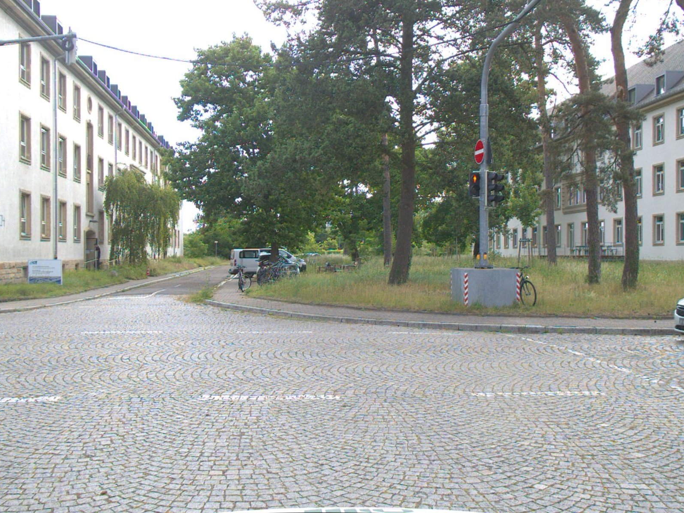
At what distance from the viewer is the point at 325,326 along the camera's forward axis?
589 inches

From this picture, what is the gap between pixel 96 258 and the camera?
4254 cm

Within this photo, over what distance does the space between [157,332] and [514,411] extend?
834cm

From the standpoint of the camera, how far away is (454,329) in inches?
599

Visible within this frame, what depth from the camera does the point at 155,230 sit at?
46.8 metres

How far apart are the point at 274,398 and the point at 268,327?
6.86m

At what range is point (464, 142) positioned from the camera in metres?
26.4

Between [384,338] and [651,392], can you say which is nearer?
[651,392]

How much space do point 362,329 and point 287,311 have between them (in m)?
4.52

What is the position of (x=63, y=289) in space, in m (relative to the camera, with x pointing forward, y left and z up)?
(26.93, 10.98, -1.22)

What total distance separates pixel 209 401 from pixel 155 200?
135ft

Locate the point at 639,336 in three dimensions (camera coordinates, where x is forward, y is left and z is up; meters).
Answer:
(13.47, -5.73, -1.46)

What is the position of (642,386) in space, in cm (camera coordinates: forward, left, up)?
(812, -348, -144)

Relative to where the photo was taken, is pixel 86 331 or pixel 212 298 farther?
pixel 212 298

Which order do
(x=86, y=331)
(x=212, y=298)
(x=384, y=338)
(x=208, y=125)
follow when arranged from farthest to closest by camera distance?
(x=208, y=125) → (x=212, y=298) → (x=86, y=331) → (x=384, y=338)

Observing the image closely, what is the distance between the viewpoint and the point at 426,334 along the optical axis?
13.3 m

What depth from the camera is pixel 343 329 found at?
1429cm

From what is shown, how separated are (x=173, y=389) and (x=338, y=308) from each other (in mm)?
11406

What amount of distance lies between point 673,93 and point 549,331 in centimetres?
3996

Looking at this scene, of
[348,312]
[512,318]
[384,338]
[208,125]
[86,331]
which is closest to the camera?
[384,338]

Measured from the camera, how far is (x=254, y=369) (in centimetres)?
911

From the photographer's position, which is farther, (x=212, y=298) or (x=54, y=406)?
(x=212, y=298)

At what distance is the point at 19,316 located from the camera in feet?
57.0
